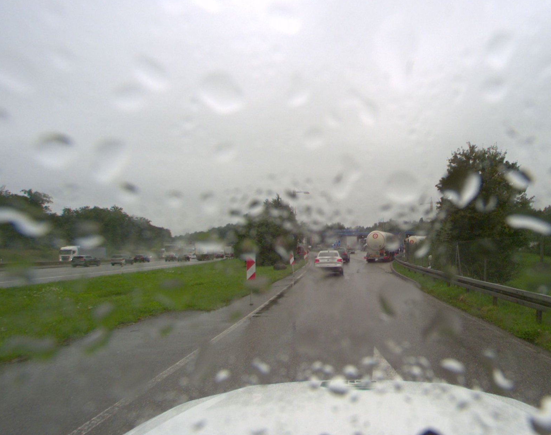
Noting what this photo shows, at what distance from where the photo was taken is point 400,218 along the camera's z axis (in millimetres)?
33138

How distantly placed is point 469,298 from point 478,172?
52.8 feet

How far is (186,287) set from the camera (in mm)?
14427

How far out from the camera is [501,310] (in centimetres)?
705

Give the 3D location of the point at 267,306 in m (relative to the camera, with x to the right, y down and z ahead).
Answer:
(-0.16, 2.51, 9.81)

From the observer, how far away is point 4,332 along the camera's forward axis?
7473 millimetres

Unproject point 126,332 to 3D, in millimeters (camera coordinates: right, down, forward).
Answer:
(-3031, 2436, 7819)

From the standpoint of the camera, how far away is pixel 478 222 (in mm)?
22699

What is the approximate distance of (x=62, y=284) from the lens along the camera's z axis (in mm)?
16514

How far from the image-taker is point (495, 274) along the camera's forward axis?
22113 mm

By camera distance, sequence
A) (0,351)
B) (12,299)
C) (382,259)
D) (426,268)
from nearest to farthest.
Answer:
(0,351)
(12,299)
(426,268)
(382,259)

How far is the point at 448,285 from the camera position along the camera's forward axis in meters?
11.5

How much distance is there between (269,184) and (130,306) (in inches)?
192

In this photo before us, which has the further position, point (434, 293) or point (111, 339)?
point (434, 293)

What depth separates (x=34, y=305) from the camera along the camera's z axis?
38.7ft

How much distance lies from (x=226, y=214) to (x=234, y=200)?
0.48 m

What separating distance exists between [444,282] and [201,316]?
9.41m

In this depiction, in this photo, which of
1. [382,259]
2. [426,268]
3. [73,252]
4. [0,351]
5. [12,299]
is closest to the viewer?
[0,351]

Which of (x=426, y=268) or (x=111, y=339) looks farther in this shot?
(x=426, y=268)

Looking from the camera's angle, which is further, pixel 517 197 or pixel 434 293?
pixel 517 197

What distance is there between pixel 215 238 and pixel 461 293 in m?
7.57

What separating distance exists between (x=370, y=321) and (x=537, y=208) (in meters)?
21.3

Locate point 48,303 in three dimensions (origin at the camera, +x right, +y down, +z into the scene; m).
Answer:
(-6.91, 2.75, 12.23)
